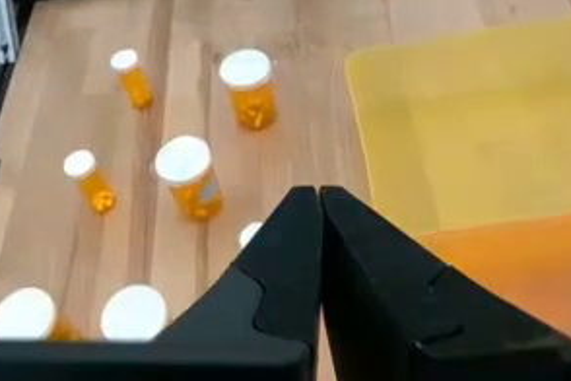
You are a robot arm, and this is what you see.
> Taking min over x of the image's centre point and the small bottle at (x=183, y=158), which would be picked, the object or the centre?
the object
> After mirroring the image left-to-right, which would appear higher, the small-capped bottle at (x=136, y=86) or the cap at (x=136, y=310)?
the small-capped bottle
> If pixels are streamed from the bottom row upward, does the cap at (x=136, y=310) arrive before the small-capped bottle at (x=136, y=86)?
yes
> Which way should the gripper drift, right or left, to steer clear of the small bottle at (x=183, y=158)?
right
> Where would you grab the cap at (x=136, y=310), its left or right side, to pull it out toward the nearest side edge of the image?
left
